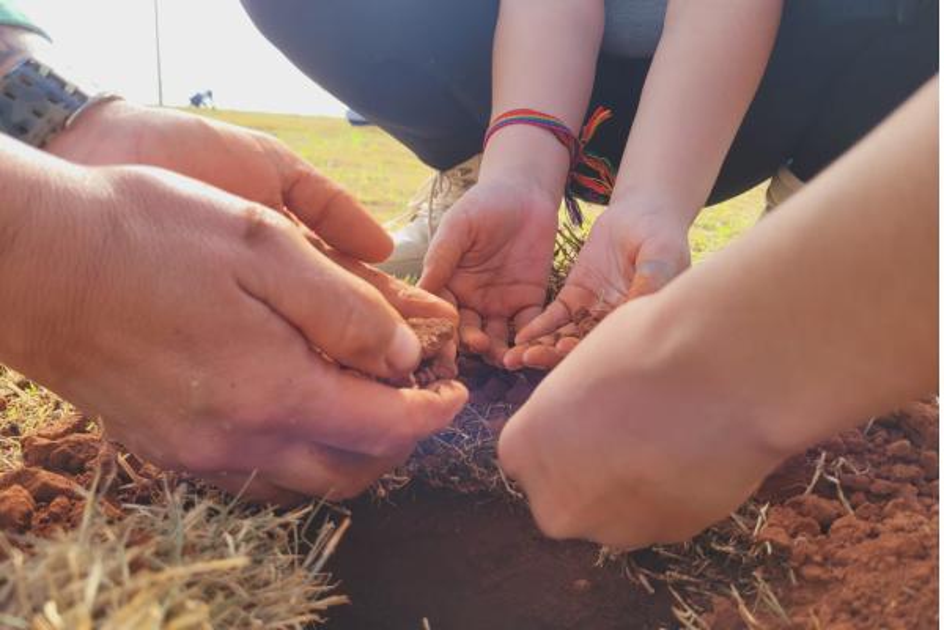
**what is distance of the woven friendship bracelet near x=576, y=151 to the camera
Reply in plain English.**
From where the picture was taken, the woven friendship bracelet near x=576, y=151 is about 32.1 inches away.

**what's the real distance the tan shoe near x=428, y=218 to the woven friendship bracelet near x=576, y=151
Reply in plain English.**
The actual distance between the tan shoe near x=428, y=218 and the woven friendship bracelet near x=576, y=151 is close to 6.7 inches.

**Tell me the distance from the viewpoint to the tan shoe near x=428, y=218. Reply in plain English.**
The z-distance from the camera to the tan shoe near x=428, y=218 is 37.1 inches.

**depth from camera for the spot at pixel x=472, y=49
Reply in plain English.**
The picture puts the spot at pixel x=472, y=49 at a depth of 35.1 inches.

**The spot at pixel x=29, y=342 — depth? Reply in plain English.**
From the viewpoint of this photo, the spot at pixel x=29, y=342 is 20.9 inches away.

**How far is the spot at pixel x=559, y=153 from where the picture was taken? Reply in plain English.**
In camera coordinates, the spot at pixel x=559, y=153 has a depth of 31.3 inches.

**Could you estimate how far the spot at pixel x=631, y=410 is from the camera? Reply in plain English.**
Relative to the camera, the spot at pixel x=631, y=410 sits at a depth of 18.9 inches.

